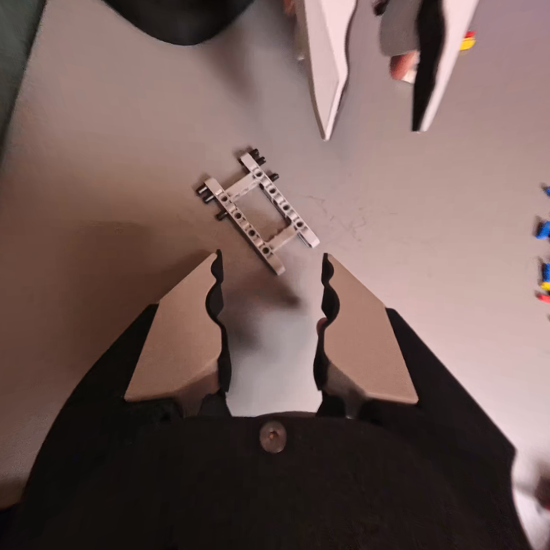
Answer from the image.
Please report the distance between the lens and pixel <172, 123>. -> About 17.8 cm.
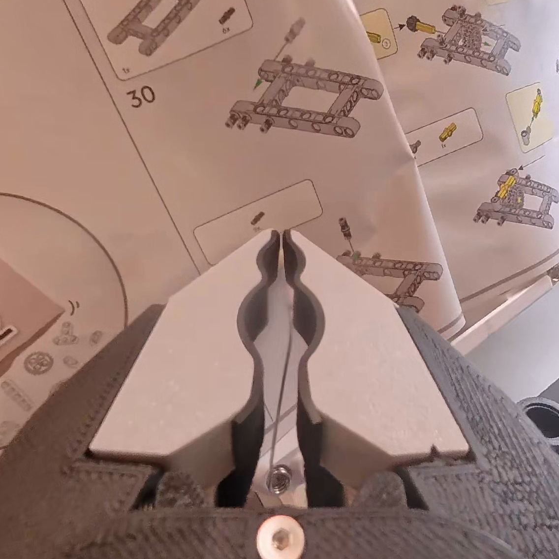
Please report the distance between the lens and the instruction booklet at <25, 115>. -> About 13.6 cm.
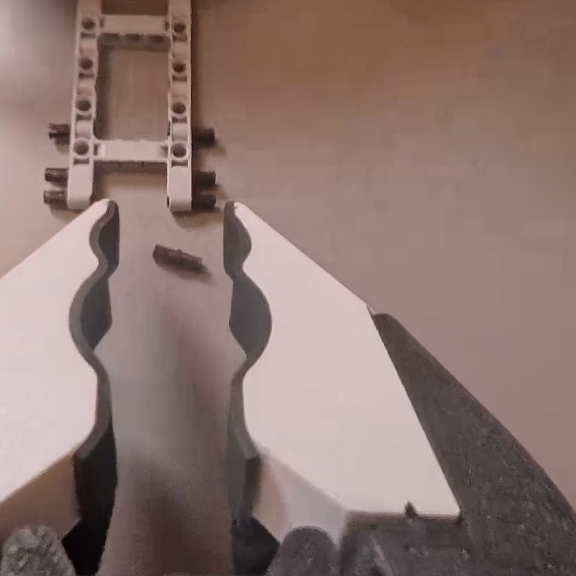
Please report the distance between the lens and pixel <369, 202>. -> About 19.3 cm.
